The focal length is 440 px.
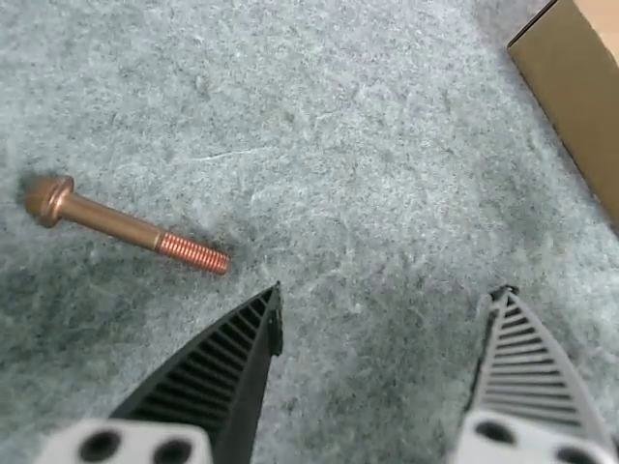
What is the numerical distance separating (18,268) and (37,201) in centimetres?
2.5

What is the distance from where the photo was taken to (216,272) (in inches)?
7.01

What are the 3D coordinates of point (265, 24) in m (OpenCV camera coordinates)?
(-0.024, -0.110, 0.235)

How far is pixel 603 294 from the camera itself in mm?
246

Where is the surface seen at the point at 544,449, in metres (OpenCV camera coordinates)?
(0.036, 0.034, 0.068)

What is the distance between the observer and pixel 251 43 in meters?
0.228

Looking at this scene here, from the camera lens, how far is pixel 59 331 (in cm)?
15.7

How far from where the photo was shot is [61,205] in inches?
6.36

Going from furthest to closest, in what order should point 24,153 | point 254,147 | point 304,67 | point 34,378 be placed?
point 304,67, point 254,147, point 24,153, point 34,378

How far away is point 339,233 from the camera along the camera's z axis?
0.206 m

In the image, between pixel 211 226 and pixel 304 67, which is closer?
pixel 211 226

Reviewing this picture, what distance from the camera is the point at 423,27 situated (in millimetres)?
274

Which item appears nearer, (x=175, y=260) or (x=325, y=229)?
(x=175, y=260)

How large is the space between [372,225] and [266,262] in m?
0.057

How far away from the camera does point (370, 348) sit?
192 millimetres

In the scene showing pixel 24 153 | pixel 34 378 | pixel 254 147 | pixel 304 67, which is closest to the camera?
pixel 34 378

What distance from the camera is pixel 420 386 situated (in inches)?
7.61

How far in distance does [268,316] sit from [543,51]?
25.5 centimetres

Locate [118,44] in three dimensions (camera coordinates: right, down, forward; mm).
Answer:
(-89, -86, 203)

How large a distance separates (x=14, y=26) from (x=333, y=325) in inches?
7.52

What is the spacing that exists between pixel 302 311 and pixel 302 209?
0.048 m

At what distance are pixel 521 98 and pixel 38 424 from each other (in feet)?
0.995

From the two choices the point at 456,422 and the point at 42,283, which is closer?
the point at 42,283
